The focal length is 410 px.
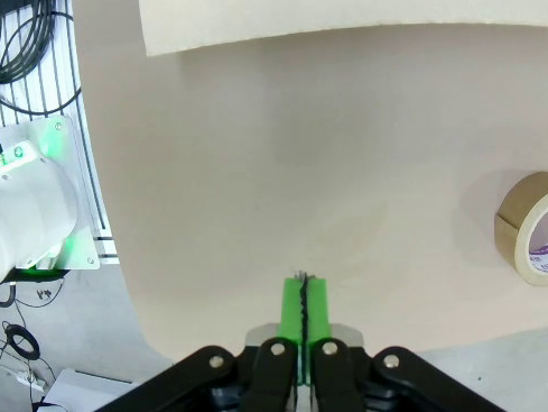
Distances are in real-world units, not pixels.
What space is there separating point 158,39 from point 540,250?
43.1cm

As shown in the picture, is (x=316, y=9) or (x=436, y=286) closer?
(x=316, y=9)

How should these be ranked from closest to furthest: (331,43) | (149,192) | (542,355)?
(331,43) < (149,192) < (542,355)

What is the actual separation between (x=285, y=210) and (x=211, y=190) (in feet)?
0.240

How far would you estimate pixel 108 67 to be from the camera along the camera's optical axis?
0.340m

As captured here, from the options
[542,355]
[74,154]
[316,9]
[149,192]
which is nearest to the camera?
[316,9]

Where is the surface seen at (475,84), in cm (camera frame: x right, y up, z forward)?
(18.8, 11.2, 32.8)

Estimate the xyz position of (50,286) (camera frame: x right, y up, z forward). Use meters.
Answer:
(-0.962, -0.355, 1.521)

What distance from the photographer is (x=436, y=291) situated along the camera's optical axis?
1.334ft

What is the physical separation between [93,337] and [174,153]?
5.127ft

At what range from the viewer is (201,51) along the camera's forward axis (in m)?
0.331

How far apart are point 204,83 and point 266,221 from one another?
0.467 ft

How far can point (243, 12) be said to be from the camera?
0.224 m

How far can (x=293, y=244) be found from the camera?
39.3 cm

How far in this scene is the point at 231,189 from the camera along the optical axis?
37.6cm

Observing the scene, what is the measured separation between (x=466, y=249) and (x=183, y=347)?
0.340 m

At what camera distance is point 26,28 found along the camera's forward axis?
457 mm

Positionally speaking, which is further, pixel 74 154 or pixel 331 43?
pixel 74 154

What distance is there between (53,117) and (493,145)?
557mm

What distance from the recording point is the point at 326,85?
338 millimetres

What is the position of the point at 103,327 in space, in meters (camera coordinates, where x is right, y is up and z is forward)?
(-0.737, -0.528, 1.575)

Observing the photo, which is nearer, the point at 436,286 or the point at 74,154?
the point at 436,286

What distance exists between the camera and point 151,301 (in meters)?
0.427
